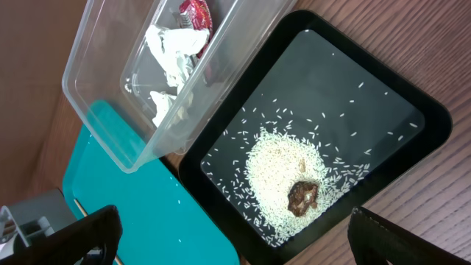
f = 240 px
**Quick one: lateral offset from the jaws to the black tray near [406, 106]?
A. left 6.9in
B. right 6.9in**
B

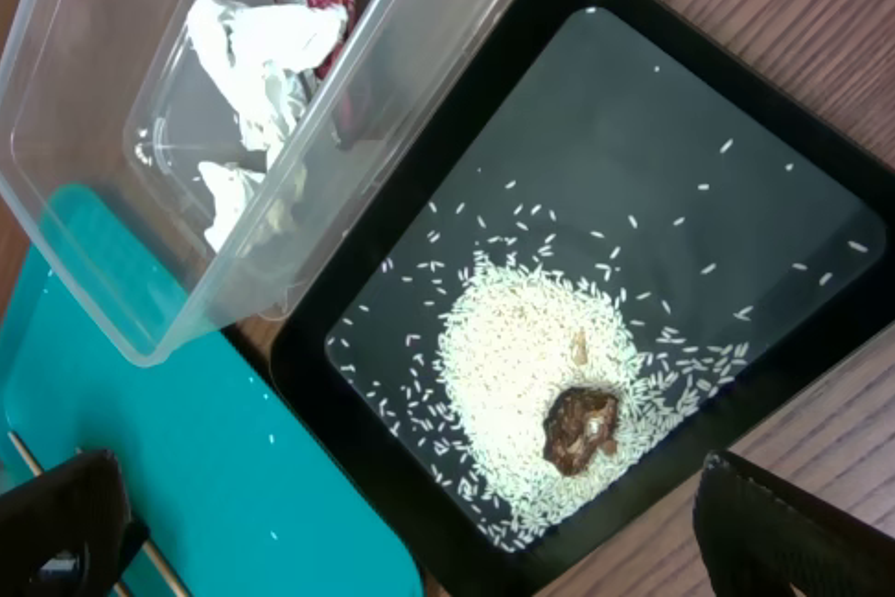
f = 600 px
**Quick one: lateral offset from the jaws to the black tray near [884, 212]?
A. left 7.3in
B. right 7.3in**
B

